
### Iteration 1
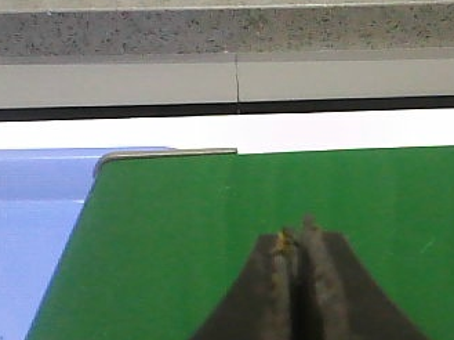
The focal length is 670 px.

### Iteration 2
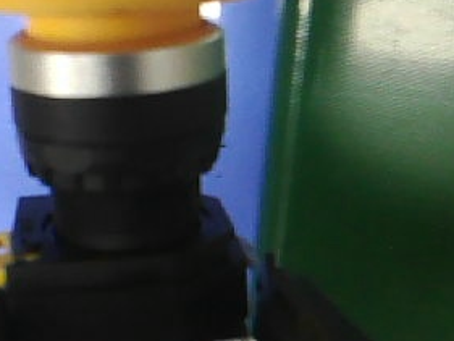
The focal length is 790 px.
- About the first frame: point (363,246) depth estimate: 30.6 centimeters.
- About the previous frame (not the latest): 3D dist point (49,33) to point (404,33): 28.7 centimeters.
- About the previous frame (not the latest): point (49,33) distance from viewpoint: 55.7 centimeters.
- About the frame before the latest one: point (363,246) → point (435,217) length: 4.2 centimeters.
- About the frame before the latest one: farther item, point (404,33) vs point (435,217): Point (404,33).
